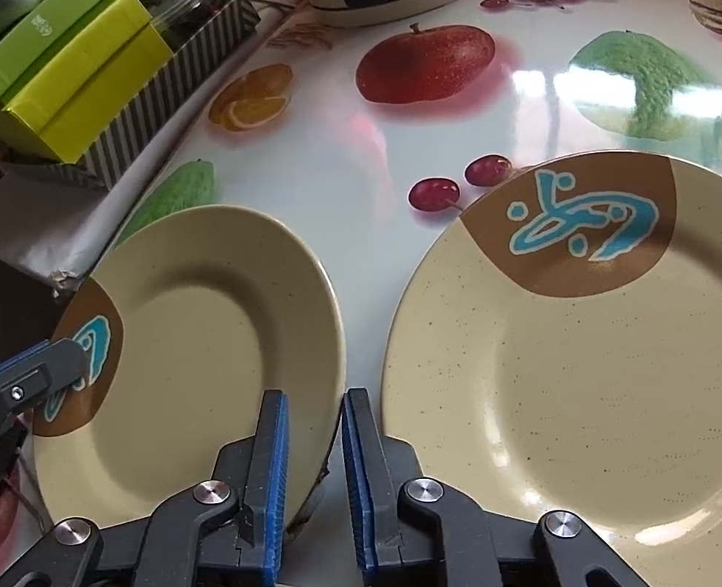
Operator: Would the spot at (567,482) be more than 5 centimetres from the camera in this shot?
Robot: Yes
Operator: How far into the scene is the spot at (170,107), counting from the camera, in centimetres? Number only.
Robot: 32.1
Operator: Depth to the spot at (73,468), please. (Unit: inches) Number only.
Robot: 5.6
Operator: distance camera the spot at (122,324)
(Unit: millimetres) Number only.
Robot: 176
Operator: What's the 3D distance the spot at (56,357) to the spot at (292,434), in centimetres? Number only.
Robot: 11.0
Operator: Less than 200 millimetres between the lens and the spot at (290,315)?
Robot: Yes
